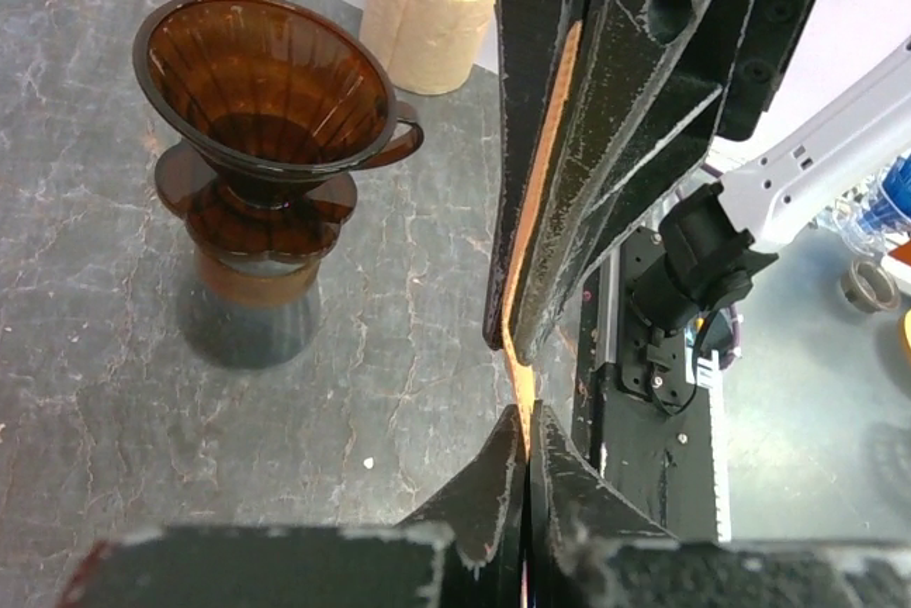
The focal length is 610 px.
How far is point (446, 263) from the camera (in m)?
0.520
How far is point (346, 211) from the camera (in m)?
0.340
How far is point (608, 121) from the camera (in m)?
0.114
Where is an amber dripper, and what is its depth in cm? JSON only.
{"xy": [267, 87], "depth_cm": 30.2}
